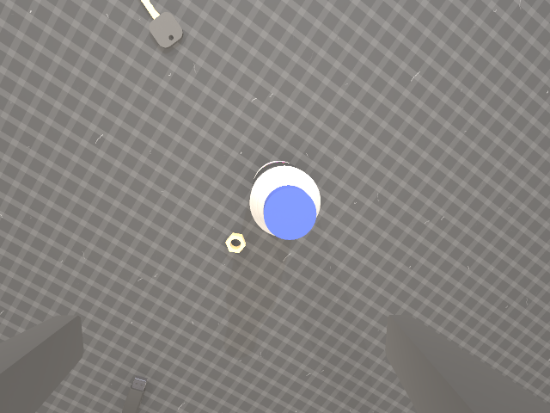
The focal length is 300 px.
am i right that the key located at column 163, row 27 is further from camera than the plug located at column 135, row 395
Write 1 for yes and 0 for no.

0

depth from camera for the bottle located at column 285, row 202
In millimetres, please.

approx. 170 millimetres

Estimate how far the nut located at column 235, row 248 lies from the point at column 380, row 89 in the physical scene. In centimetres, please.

approx. 19.6 centimetres

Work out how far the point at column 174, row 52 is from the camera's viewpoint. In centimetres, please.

approx. 25.7 centimetres

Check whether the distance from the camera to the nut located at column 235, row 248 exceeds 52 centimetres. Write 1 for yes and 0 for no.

0

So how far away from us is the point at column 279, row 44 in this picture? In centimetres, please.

approx. 25.9 centimetres

